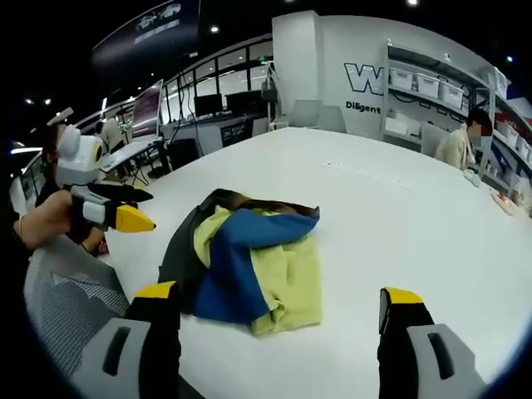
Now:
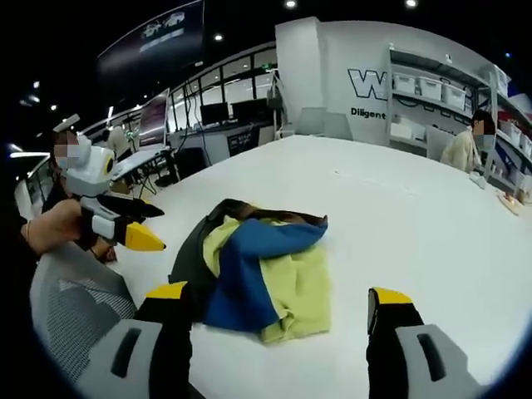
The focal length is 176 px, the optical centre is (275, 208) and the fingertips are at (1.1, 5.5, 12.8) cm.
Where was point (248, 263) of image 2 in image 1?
[239, 253]
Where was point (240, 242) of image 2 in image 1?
[231, 232]
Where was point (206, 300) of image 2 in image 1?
[195, 292]
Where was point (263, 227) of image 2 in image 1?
[255, 217]
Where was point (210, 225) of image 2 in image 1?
[201, 215]
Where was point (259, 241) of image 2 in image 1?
[250, 231]
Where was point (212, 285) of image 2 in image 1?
[202, 276]
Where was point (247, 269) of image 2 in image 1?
[238, 259]
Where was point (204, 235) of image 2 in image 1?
[194, 225]
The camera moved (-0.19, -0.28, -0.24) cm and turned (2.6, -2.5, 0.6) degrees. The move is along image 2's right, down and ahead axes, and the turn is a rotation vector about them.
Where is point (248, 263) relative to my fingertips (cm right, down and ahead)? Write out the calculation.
Same point in image 1: (239, 253)
Lens distortion: small
Without the rotation = (239, 253) rotated by (-2.6, 2.5, -0.6) degrees = (247, 262)
Parallax in x = 247 − 248 = -1 px, too small to triangulate
Depth ≈ 17.7 cm
Right of the camera ≈ -2.8 cm
Down from the camera ≈ 5.8 cm
From the fingertips = (right, down, depth) − fingertips = (-2.8, 5.8, 17.7) − (1.1, 5.5, 12.8) = (-3.9, 0.3, 4.9) cm
Between the fingers? no
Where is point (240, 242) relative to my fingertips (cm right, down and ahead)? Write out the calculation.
Same point in image 1: (231, 232)
Lens distortion: small
Without the rotation = (231, 232) rotated by (-2.6, 2.5, -0.6) degrees = (239, 240)
Parallax in y = 240 − 242 = -2 px, too small to triangulate
Depth ≈ 19.0 cm
Right of the camera ≈ -3.9 cm
Down from the camera ≈ 3.8 cm
From the fingertips = (right, down, depth) − fingertips = (-3.9, 3.8, 19.0) − (1.1, 5.5, 12.8) = (-5.0, -1.7, 6.2) cm
Between the fingers? no
